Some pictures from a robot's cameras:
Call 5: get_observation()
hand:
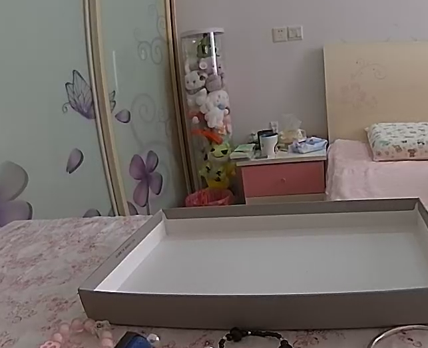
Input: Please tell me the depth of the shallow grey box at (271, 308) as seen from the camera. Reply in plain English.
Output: 0.29 m.
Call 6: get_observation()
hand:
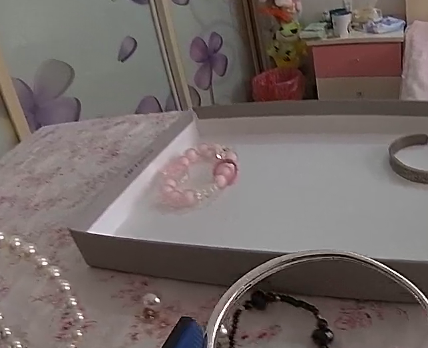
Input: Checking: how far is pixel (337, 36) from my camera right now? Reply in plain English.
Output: I'd say 1.85 m.
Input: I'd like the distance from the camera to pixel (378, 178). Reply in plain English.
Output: It's 0.30 m away.
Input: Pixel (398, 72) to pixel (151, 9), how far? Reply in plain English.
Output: I get 1.15 m.
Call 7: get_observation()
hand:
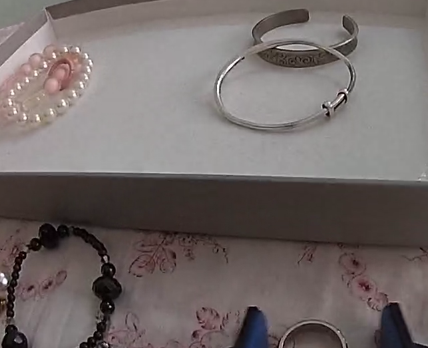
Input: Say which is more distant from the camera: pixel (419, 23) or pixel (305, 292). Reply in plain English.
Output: Pixel (419, 23) lies farther out.
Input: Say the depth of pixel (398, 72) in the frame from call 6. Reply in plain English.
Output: About 1.76 m from the camera.
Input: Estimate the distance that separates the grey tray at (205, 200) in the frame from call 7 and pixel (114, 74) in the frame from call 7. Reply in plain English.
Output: That's roughly 0.16 m.
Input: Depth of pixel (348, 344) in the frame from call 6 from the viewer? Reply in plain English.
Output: Maybe 0.18 m.
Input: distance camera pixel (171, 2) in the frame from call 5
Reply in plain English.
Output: I'd estimate 2.37 m.
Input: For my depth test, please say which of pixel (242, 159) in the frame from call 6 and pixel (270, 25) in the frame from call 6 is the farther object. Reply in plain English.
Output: That's pixel (270, 25) in the frame from call 6.
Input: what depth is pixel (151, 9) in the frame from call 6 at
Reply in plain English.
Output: Maybe 1.55 m.
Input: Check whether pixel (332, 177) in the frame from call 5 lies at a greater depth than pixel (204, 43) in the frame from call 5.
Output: No
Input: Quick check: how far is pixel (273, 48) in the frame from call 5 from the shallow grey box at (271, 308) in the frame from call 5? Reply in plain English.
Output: I'd say 2.19 m.
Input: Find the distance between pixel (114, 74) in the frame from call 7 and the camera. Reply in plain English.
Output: About 0.27 m.
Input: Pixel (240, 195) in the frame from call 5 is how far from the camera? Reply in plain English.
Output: Roughly 2.30 m from the viewpoint.
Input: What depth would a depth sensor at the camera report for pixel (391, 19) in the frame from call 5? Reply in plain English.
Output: About 2.06 m.
